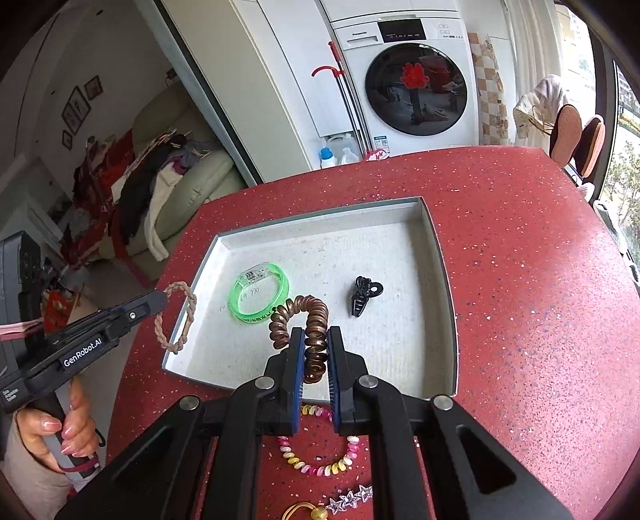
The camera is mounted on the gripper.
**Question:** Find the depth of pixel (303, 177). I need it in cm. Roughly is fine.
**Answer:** 43 centimetres

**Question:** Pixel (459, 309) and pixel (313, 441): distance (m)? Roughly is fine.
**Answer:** 0.17 metres

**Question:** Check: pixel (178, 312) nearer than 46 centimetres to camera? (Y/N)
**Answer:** Y

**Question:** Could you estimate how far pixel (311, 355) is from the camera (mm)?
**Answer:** 111 millimetres

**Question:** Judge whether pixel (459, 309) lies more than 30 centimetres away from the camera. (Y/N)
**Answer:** N

